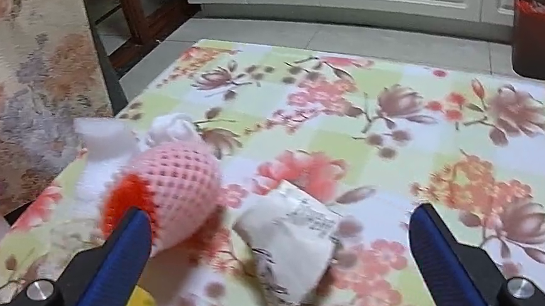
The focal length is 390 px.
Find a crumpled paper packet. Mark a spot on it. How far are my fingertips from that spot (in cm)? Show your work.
Where the fingertips would meet: pixel (283, 217), depth ≈ 12.9 cm
Crumpled paper packet: pixel (292, 247), depth ≈ 22.7 cm
Ahead = object depth − fingertip depth = 22.7 − 12.9 = 9.8 cm
Right of the fingertips ≈ 0.6 cm
Down from the fingertips ≈ 4.7 cm
Straight-line distance = √(ahead² + right² + down²) = √(9.8² + 0.6² + 4.7²) = 10.9 cm
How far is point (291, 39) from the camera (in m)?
1.77
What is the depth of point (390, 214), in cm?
28.1
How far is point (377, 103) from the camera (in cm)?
38.5
